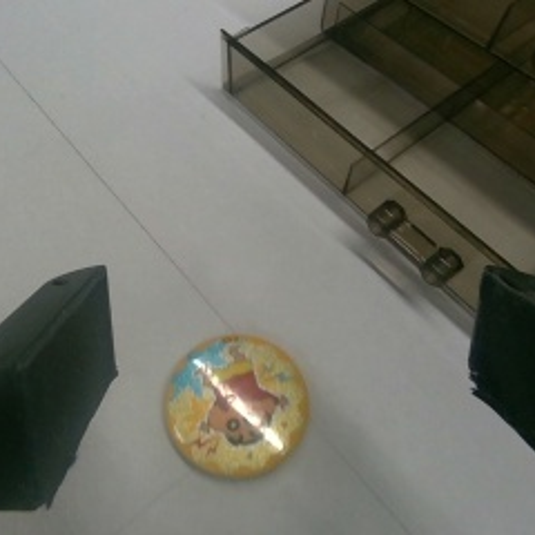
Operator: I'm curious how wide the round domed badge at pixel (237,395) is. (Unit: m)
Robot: 0.043 metres.
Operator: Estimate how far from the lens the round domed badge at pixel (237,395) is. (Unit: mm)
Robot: 148 millimetres.
